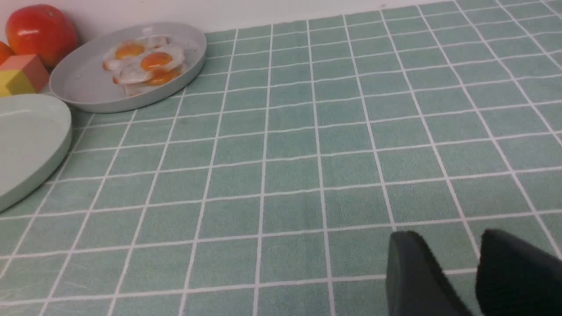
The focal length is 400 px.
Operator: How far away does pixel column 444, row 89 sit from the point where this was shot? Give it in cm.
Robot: about 39.1 centimetres
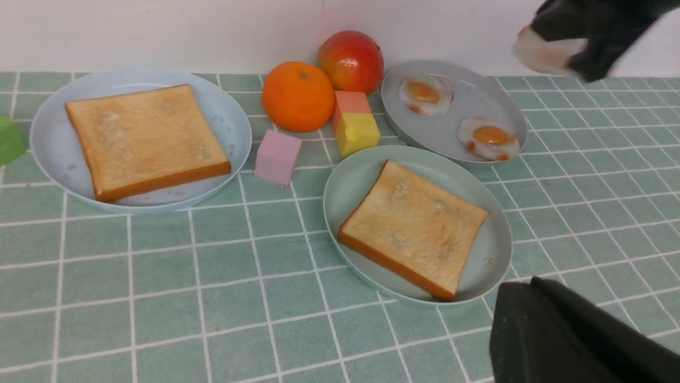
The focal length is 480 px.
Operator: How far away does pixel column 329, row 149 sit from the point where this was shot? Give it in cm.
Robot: about 51.3 centimetres
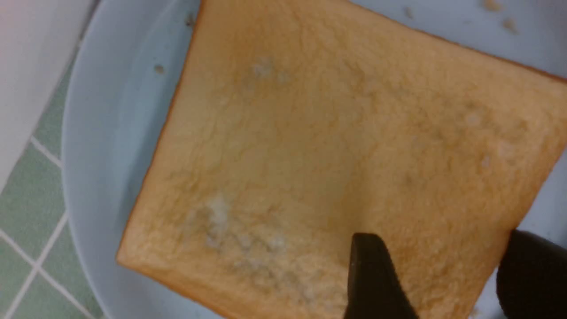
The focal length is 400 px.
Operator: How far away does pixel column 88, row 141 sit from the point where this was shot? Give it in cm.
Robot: about 15.0 centimetres
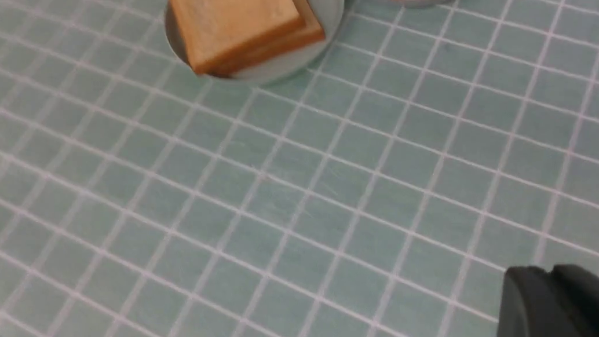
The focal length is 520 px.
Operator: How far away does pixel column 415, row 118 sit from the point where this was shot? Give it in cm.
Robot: about 48.4 centimetres
